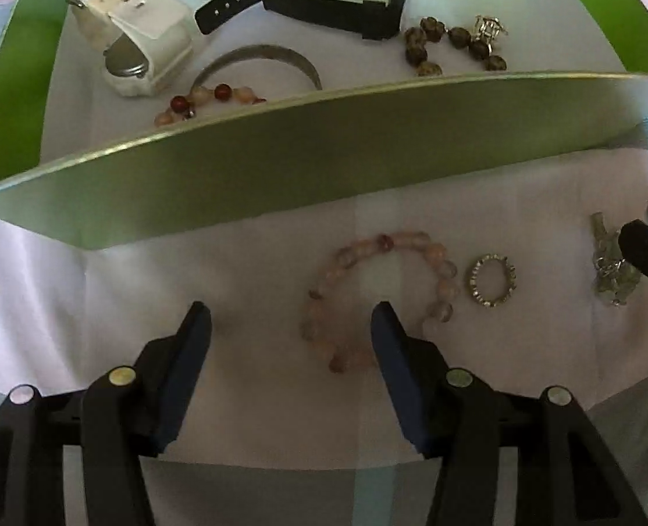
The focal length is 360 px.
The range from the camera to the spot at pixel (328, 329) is 0.13 m.
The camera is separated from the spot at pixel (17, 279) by 0.12 m.
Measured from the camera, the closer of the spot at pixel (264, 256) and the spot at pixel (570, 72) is the spot at pixel (570, 72).
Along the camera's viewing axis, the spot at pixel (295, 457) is 0.12 m out.
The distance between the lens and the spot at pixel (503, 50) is 0.15 m.
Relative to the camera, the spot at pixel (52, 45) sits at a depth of 0.09 m.
